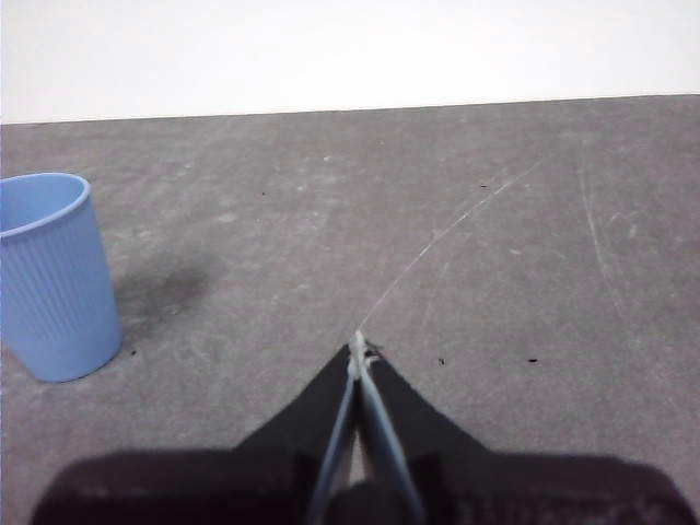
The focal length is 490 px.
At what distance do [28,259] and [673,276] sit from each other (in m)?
0.40

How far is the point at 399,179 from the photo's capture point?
1.695ft

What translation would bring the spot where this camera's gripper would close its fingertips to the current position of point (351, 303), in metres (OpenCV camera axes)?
(-0.005, 0.004, 0.214)

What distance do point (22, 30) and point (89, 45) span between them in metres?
0.10

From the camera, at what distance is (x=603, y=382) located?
0.28m

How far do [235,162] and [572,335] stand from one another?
1.410 ft

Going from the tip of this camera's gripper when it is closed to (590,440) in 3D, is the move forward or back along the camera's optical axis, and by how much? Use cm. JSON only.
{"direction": "forward", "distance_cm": 11.1}

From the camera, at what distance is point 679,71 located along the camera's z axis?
68.0 cm

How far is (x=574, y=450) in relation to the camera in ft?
0.79

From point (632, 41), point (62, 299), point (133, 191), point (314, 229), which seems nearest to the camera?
point (62, 299)

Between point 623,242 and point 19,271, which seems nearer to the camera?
point 19,271

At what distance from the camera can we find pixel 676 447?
0.781 ft

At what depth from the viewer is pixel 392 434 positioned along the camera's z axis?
8.4 centimetres

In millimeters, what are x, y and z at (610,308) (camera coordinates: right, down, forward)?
(165, 32, 325)

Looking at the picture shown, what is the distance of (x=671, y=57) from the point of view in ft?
2.20

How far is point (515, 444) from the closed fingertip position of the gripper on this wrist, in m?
0.15

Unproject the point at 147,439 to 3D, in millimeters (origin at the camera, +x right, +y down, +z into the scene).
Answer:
(-111, 94, 261)

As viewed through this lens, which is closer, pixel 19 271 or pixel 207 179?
pixel 19 271

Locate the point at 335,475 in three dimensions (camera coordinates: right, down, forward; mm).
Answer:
(-4, 40, 93)

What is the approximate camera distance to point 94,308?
11.20 inches

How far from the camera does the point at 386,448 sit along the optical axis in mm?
89

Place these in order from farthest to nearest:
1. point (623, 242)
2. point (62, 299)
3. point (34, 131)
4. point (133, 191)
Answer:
1. point (34, 131)
2. point (133, 191)
3. point (623, 242)
4. point (62, 299)

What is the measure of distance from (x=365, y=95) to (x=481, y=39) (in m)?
0.17

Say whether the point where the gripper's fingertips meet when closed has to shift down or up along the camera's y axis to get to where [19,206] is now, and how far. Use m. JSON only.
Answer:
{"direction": "up", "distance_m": 0.059}

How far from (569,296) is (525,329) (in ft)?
0.16

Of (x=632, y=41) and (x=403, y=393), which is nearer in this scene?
(x=403, y=393)

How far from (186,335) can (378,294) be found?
0.13 m
